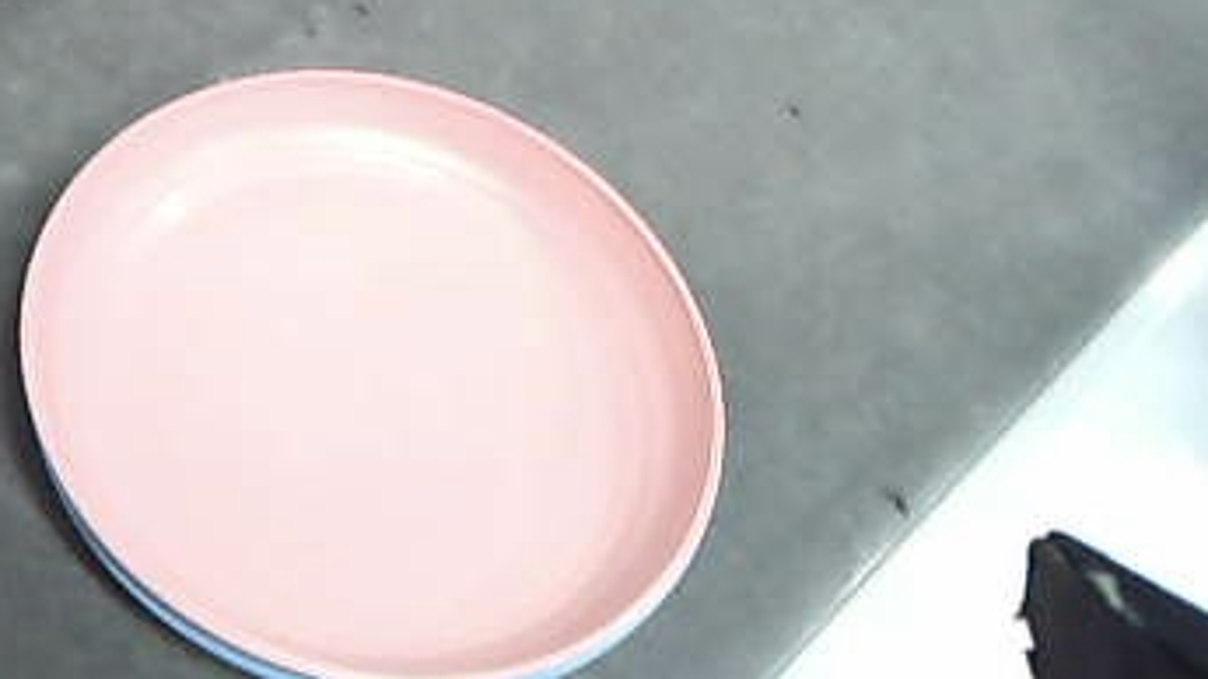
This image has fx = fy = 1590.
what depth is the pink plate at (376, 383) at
Around 47.4 centimetres.
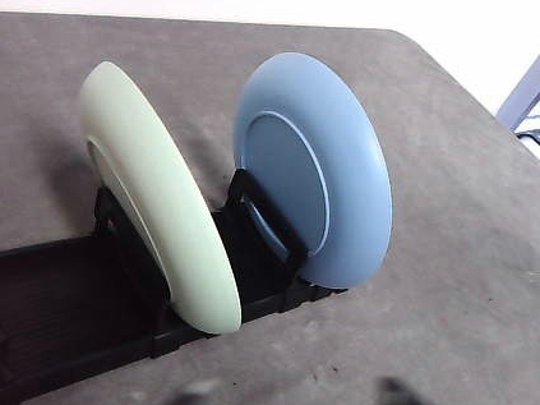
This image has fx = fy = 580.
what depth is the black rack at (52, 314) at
Around 42.7 centimetres.
